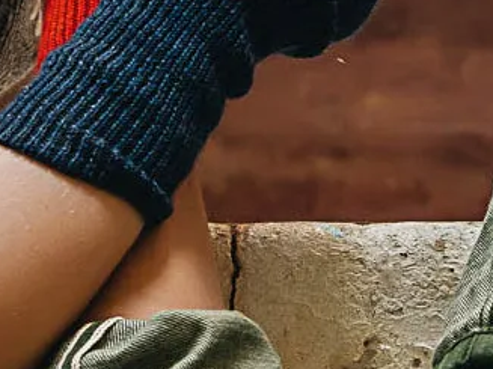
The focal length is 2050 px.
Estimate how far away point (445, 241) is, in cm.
132.8
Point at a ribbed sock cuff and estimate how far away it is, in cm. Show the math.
Location: (83, 145)
Endpoints: (20, 94), (174, 192)
Size in the image = √((174 - 20)² + (192 - 94)²) = 183 px
Real size ≈ 8.9 cm
Distance from the camera = focal length × real size / size in the image = 2050 × 8.9 / 183 = 99.7 cm
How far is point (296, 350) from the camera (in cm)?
131.4
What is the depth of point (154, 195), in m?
1.00
